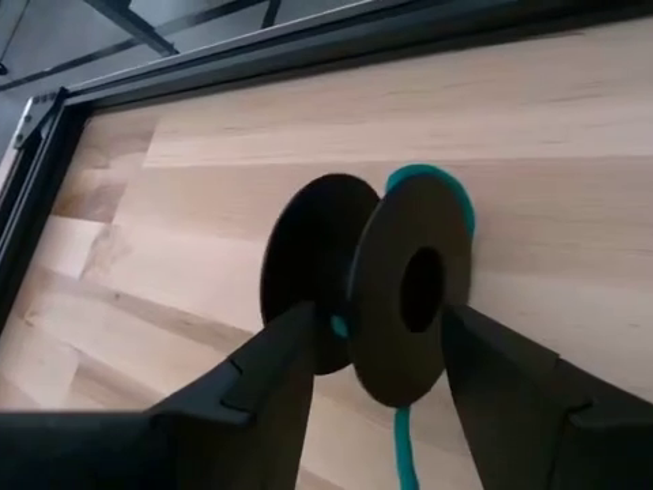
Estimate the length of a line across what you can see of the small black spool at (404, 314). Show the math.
Real size: about 6.3 cm
Endpoints: (389, 406), (427, 175)
Size in the image = sqrt((427 - 389)^2 + (406 - 175)^2) = 234 px
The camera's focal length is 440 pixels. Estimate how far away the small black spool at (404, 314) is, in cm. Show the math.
Depth = focal length * real size / size in the image = 440 * 6.3 / 234 = 11.8 cm
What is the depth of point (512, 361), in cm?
7.0
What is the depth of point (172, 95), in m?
0.324
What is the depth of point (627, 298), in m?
0.129
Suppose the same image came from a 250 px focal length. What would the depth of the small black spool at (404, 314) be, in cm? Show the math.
Depth = focal length * real size / size in the image = 250 * 6.3 / 234 = 6.7 cm
